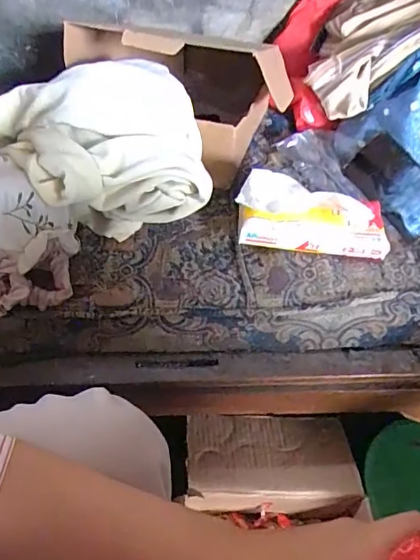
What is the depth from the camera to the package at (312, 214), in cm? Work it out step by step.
Edge pixels: (235, 201), (383, 221)
Actual size across the view ≈ 18.5 cm
Apparent size = √((383 − 235)² + (221 − 201)²) = 149 px
Focal length ≈ 470 px
Depth = focal length × actual size / apparent size = 470 × 18.5 / 149 = 58.4 cm
